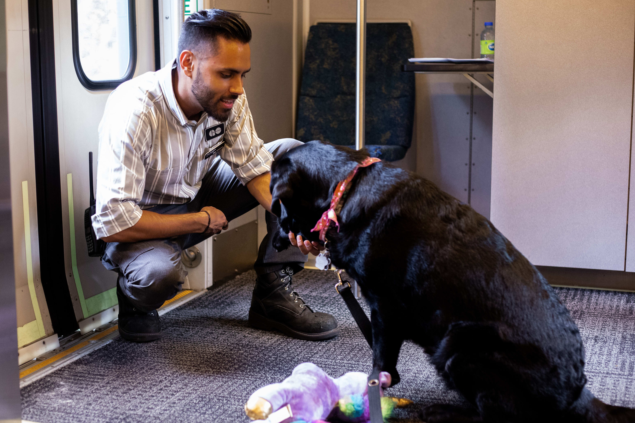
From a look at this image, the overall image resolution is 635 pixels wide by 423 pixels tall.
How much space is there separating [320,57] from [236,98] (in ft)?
5.56

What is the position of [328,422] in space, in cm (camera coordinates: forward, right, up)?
(158, 3, -54)

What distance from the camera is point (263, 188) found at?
7.70 feet

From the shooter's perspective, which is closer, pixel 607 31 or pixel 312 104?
pixel 607 31

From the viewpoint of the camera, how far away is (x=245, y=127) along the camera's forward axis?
2379mm

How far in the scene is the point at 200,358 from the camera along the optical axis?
2.08 meters

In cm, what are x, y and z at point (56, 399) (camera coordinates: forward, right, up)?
(179, -75, -54)

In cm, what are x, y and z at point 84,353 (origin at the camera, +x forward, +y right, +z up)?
(213, -80, -49)

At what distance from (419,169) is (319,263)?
5.63 feet

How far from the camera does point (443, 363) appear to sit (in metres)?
1.49

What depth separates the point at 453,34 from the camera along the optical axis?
3.64 m

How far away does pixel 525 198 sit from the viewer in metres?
2.86

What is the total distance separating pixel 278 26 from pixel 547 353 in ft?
8.47

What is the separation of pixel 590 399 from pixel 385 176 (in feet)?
2.40

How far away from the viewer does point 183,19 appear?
271 cm

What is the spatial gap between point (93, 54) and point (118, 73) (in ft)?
0.58

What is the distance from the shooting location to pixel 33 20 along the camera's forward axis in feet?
6.80

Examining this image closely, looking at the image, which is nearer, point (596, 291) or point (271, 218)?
point (271, 218)

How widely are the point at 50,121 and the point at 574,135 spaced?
2.14 meters

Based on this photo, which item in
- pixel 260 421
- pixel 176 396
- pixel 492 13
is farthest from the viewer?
pixel 492 13

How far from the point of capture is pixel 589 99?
2714 mm

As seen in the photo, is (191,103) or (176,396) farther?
(191,103)

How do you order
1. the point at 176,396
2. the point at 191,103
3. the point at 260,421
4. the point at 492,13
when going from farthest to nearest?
the point at 492,13 > the point at 191,103 > the point at 176,396 > the point at 260,421
